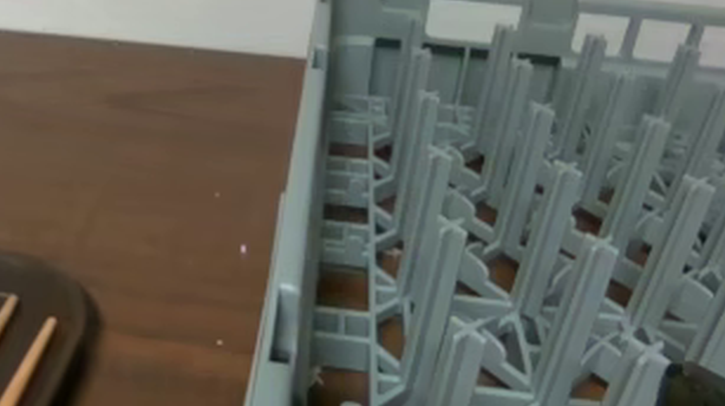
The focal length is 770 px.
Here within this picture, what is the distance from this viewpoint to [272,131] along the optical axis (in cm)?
50.0

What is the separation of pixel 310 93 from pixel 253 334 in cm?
11.0

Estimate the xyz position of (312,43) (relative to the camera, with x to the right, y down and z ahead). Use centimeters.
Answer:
(-2.5, -7.8, 37.3)

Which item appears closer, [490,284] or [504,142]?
[490,284]

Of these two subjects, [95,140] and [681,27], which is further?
[681,27]

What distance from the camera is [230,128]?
496mm

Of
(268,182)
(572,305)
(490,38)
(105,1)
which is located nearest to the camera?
(572,305)

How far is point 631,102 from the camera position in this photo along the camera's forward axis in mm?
489

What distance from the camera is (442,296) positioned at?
29.4 cm

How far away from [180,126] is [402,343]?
23.0cm

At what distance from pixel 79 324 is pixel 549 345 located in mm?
195

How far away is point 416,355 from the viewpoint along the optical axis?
1.037ft

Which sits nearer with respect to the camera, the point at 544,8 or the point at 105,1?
the point at 544,8

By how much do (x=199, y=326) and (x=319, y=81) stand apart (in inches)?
4.83

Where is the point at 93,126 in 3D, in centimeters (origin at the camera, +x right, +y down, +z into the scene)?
(-17.4, -4.9, 47.6)

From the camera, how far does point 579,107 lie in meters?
0.497

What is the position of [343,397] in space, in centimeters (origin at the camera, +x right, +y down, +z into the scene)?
(-0.8, 7.6, 30.7)

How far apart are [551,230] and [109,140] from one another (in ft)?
0.892

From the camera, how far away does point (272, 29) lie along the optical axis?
1.941ft

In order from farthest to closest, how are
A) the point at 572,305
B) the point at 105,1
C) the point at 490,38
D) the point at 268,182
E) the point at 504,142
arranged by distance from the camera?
the point at 105,1
the point at 490,38
the point at 504,142
the point at 268,182
the point at 572,305

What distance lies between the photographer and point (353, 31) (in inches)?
19.79

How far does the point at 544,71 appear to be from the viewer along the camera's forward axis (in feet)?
1.681

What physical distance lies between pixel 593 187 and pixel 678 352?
0.133m
